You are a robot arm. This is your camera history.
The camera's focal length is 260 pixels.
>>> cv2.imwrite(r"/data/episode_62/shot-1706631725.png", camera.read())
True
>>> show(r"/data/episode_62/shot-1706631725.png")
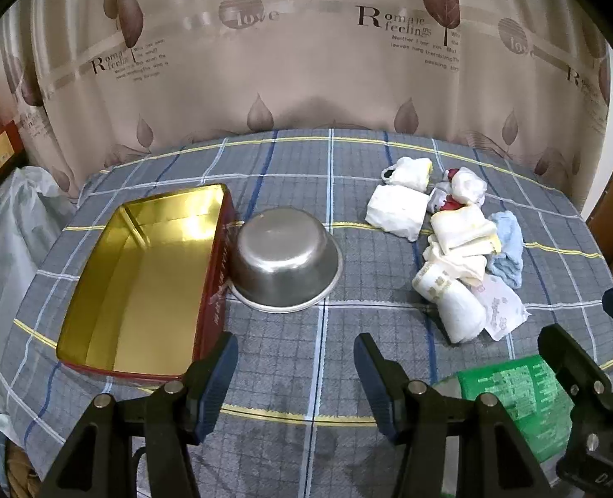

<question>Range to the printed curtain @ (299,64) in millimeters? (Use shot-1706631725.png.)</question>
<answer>Somewhere near 364mm.</answer>
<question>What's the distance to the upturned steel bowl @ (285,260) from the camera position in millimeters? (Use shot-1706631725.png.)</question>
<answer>Approximately 228mm.</answer>
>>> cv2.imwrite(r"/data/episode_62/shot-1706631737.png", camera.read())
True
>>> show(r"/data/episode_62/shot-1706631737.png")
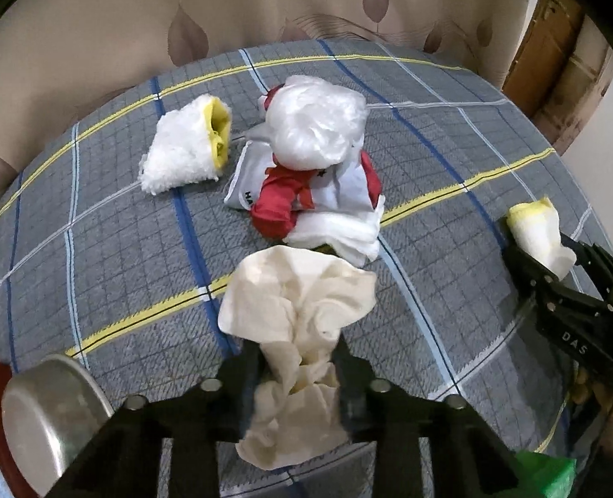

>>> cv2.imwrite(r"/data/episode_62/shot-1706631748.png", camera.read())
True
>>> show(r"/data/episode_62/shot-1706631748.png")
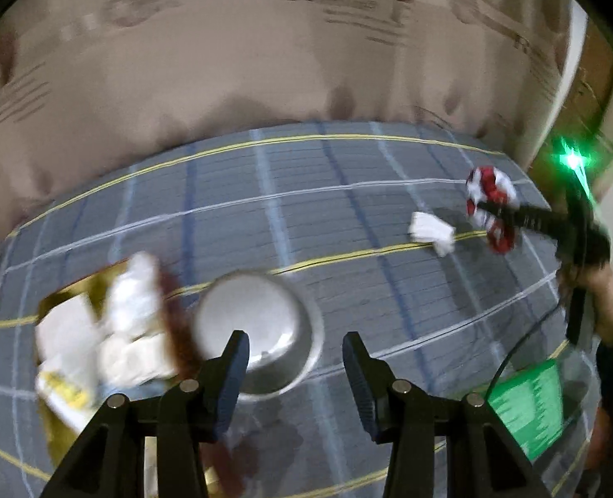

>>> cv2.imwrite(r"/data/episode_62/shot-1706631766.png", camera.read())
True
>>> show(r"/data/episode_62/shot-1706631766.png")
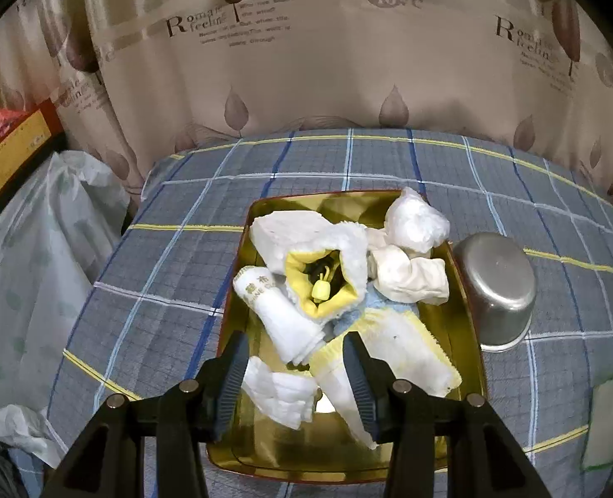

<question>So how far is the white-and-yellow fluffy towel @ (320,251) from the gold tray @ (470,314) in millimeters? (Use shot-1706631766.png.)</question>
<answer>About 114mm.</answer>
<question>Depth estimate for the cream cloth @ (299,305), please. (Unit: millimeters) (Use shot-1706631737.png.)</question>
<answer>Approximately 107mm.</answer>
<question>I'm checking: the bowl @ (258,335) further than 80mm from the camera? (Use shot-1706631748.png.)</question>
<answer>Yep</answer>
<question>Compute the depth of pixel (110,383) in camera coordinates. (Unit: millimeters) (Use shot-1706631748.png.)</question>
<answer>136mm or so.</answer>
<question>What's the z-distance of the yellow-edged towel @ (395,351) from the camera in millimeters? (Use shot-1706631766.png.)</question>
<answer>125mm.</answer>
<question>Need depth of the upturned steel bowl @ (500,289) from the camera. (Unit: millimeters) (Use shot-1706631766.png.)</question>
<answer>165mm or so.</answer>
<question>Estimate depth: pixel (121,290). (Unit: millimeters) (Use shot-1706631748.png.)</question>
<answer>164mm.</answer>
